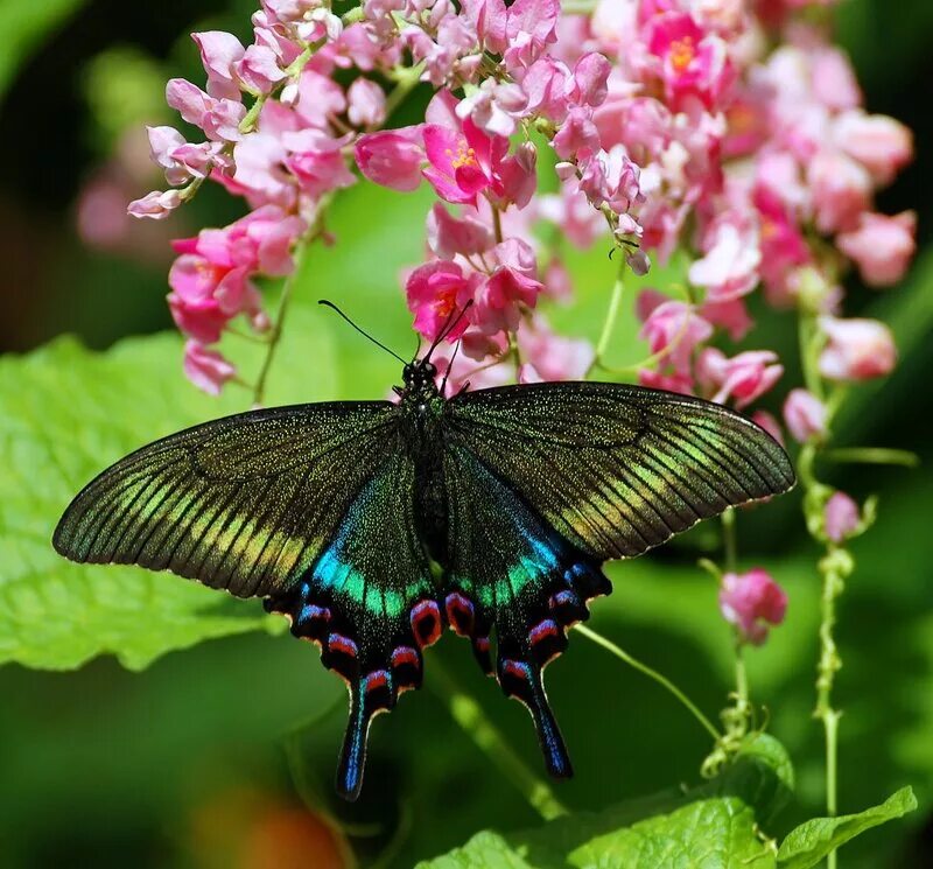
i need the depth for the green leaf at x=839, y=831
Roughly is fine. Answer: roughly 28 cm
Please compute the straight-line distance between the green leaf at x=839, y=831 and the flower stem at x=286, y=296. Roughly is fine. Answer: roughly 11 cm
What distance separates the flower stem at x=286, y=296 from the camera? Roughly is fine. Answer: roughly 32 cm
